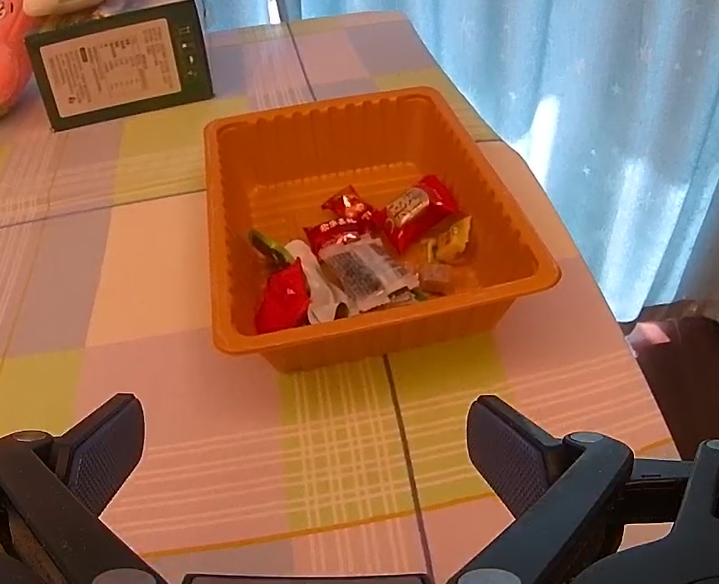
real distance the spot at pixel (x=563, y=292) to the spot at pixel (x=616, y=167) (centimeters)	70.2
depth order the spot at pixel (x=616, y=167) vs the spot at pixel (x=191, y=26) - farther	spot at pixel (x=616, y=167)
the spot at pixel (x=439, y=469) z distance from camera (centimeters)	36.0
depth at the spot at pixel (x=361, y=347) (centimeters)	40.0
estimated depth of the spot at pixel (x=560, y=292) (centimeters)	45.3
